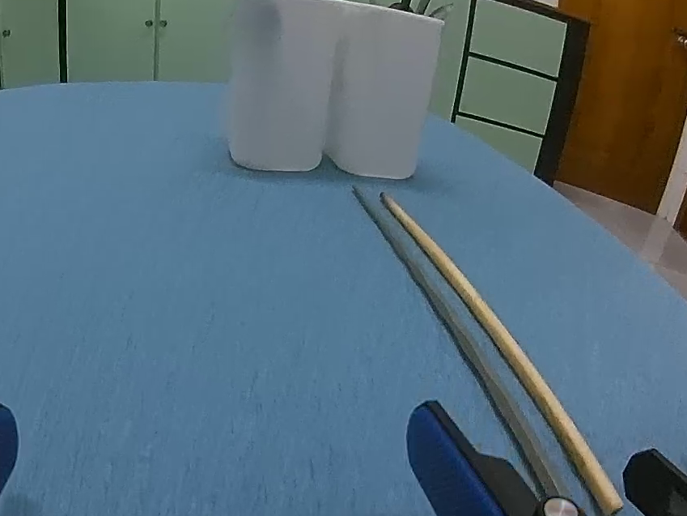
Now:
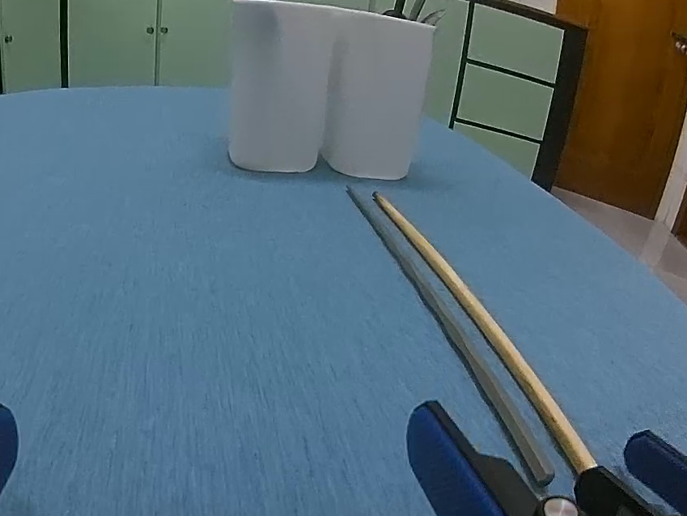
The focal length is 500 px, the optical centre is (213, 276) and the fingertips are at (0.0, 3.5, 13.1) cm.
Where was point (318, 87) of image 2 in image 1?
[320, 84]
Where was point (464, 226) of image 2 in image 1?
[469, 226]
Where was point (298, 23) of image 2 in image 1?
[302, 16]
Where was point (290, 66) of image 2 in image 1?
[292, 62]
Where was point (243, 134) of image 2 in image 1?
[243, 133]
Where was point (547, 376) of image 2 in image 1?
[550, 375]
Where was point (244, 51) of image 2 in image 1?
[245, 46]
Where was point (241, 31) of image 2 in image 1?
[242, 26]
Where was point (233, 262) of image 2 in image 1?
[235, 269]
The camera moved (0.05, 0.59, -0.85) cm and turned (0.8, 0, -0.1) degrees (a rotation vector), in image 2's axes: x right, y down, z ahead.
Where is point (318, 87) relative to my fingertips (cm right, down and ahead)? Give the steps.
Same point in image 1: (320, 84)
Lens distortion: too large to triangulate
Depth: about 32.7 cm
Right of the camera: about 7.3 cm
Down from the camera: about -13.2 cm
From the fingertips = (right, down, depth) - fingertips = (7.3, -13.2, 32.7) - (0.0, 3.5, 13.1) = (7.3, -16.7, 19.6) cm
Between the fingers? no
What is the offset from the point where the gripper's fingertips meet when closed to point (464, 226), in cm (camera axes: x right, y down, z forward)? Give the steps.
Same point in image 1: (469, 226)
Lens distortion: too large to triangulate
Depth: about 30.0 cm
Right of the camera: about 16.6 cm
Down from the camera: about -3.3 cm
From the fingertips = (right, down, depth) - fingertips = (16.6, -3.3, 30.0) - (0.0, 3.5, 13.1) = (16.6, -6.8, 16.9) cm
Between the fingers? no
